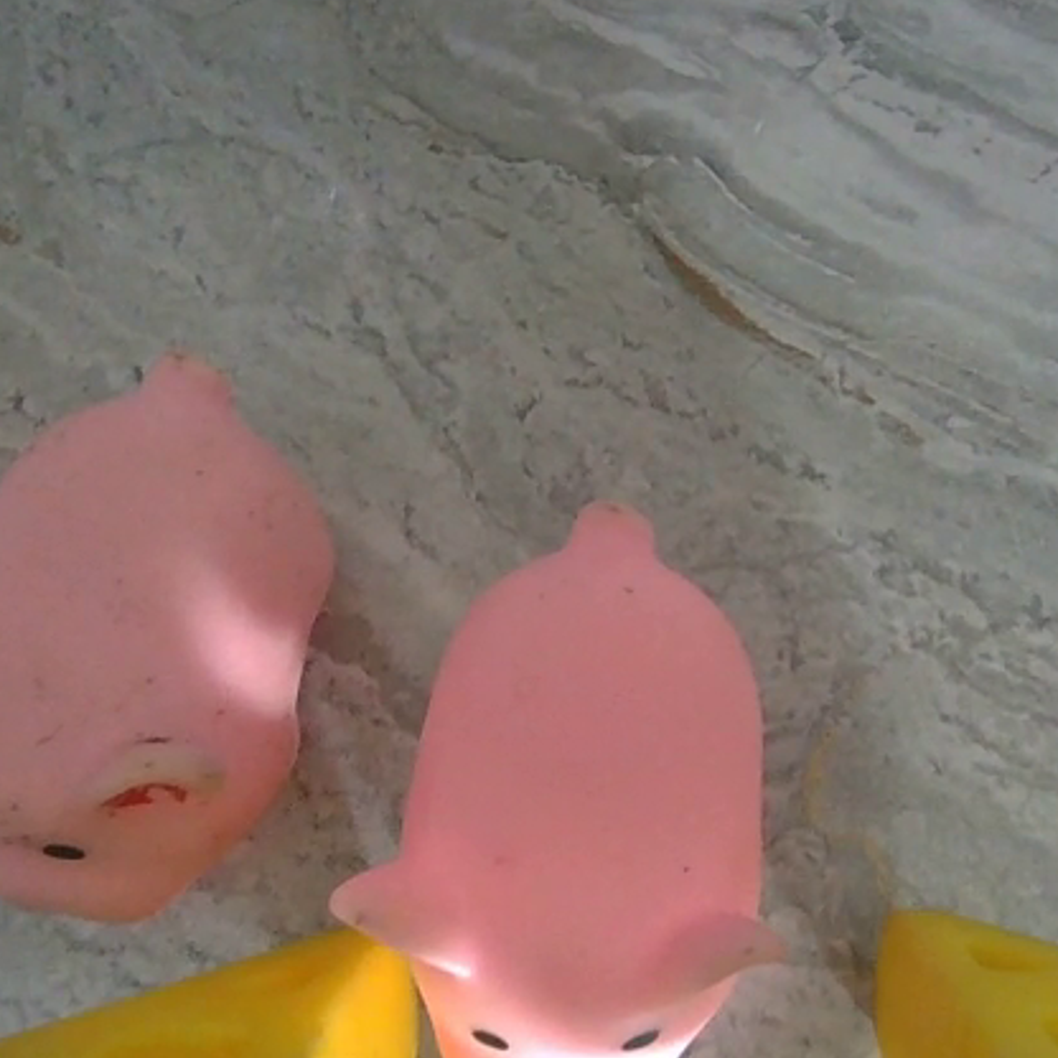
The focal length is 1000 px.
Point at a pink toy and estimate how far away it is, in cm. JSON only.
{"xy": [583, 820], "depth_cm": 7.5}
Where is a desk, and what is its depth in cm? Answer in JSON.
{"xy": [1041, 362], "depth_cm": 11.1}
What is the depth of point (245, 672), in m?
0.085
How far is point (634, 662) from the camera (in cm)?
7.9
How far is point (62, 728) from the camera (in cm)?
7.7
